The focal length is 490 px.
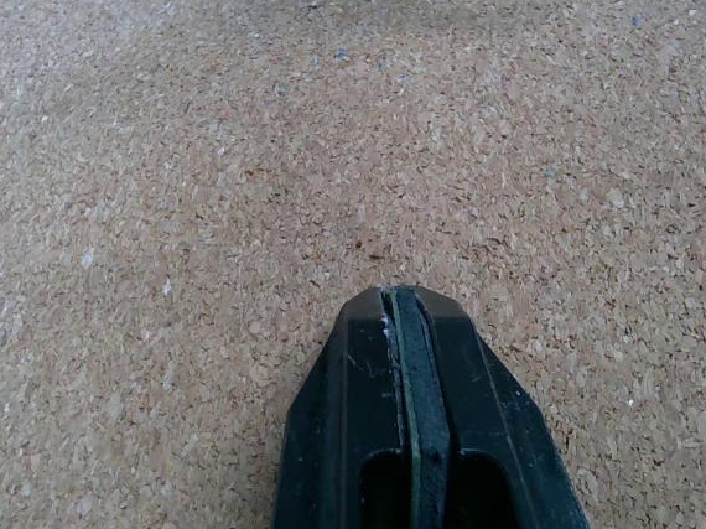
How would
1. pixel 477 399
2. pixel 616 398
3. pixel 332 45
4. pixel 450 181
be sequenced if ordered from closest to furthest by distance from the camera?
1. pixel 477 399
2. pixel 616 398
3. pixel 450 181
4. pixel 332 45

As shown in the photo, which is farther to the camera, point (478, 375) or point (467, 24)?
point (467, 24)

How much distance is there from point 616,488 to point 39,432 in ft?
0.38

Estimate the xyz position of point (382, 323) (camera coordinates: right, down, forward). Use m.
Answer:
(0.004, 0.009, 0.075)

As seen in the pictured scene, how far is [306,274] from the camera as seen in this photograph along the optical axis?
0.362 ft

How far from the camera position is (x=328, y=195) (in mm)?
118

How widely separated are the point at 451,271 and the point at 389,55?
0.215 ft

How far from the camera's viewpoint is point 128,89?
14.0cm

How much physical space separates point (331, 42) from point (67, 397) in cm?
11.3

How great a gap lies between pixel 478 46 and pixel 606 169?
0.156 feet

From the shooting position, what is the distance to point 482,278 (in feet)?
0.35

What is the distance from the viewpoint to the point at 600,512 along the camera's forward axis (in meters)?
0.09

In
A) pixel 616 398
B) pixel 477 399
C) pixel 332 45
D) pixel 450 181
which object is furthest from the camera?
pixel 332 45

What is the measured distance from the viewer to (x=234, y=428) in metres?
0.10

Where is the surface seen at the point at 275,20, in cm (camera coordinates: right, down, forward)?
(-2.3, -7.3, 14.3)

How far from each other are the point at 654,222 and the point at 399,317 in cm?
6.5

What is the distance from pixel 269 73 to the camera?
135mm

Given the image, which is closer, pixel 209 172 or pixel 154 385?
pixel 154 385

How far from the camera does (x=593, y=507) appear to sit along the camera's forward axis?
8.6 centimetres

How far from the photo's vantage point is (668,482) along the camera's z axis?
0.283 feet

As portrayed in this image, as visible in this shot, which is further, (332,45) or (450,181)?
(332,45)

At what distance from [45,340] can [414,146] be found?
9.9cm

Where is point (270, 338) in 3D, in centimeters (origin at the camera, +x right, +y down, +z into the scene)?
(-1.8, 1.6, 10.5)
